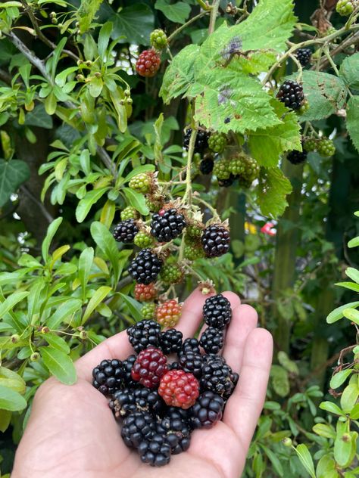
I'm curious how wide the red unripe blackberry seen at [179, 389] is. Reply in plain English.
Approximately 0.8 inches.

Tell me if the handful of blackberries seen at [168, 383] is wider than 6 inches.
no

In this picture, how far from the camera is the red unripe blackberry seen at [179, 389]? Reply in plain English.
About 13.0 inches from the camera.

